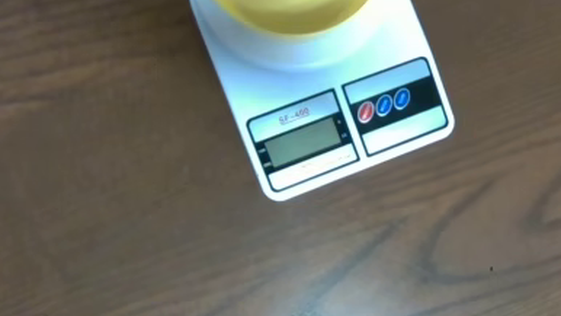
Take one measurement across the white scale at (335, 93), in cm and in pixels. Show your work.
Actual span ≈ 15.0 cm
Opposite edges: (223, 85), (414, 12)
Span in the image = √((414 − 223)² + (85 − 12)²) = 204 px
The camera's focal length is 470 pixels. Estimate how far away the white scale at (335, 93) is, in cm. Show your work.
Distance from the camera = focal length × actual span ÷ span in the image = 470 × 15.0 ÷ 204 = 34.6 cm
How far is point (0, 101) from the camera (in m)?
0.34
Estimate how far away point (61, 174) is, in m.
0.34
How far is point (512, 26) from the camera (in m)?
0.38
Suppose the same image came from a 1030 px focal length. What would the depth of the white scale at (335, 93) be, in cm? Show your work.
Distance from the camera = focal length × actual span ÷ span in the image = 1030 × 15.0 ÷ 204 = 75.7 cm
